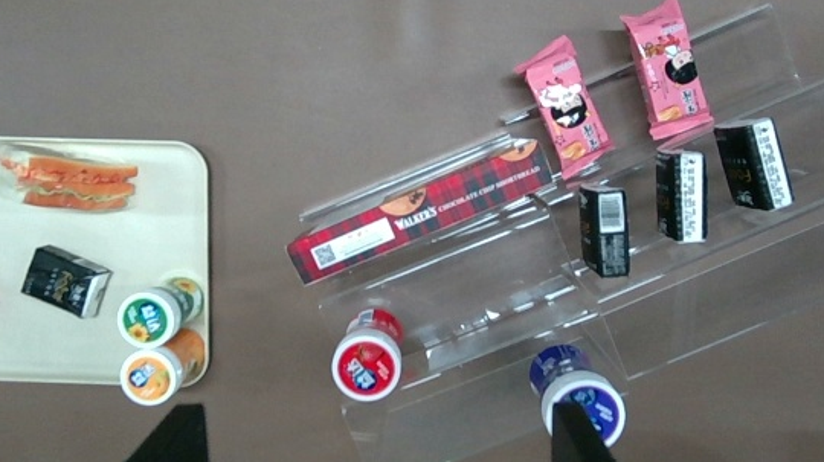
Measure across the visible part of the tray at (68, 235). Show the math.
Actual size: about 26.8 cm
Endpoints: (68, 139), (68, 381)
Size in the image = 381 - 139 = 242 px
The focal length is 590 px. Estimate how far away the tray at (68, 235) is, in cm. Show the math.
Depth = focal length * actual size / size in the image = 590 * 26.8 / 242 = 65.3 cm
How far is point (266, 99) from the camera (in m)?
0.616
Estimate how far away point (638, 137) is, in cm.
61.1
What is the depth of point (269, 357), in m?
0.642
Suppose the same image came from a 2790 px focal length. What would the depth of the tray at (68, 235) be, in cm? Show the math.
Depth = focal length * actual size / size in the image = 2790 * 26.8 / 242 = 309.0 cm
